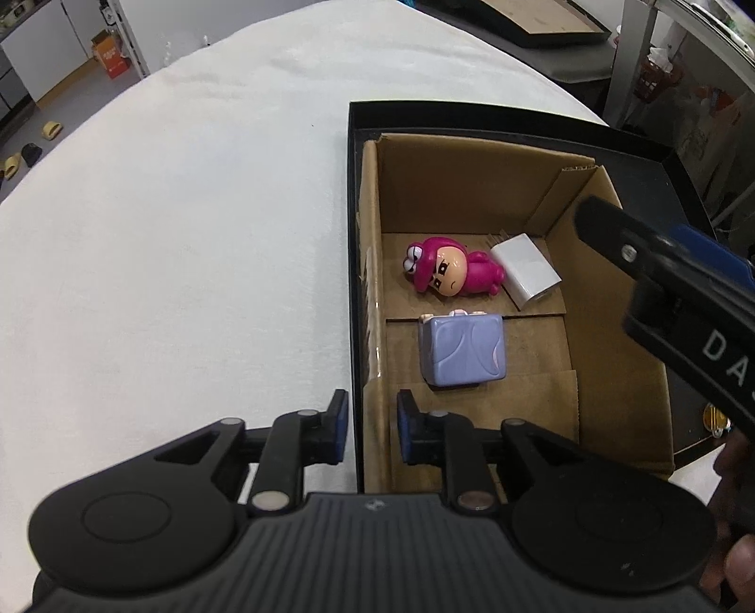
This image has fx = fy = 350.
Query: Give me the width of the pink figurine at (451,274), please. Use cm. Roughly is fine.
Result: 3 centimeters
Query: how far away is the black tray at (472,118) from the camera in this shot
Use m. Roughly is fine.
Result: 0.29 meters
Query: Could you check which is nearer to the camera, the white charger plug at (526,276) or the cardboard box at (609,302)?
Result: the cardboard box
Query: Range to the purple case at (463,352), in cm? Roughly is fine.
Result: 18 centimeters
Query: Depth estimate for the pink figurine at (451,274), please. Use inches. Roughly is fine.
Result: 8 inches
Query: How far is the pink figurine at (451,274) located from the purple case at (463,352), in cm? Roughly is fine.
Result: 5 centimeters
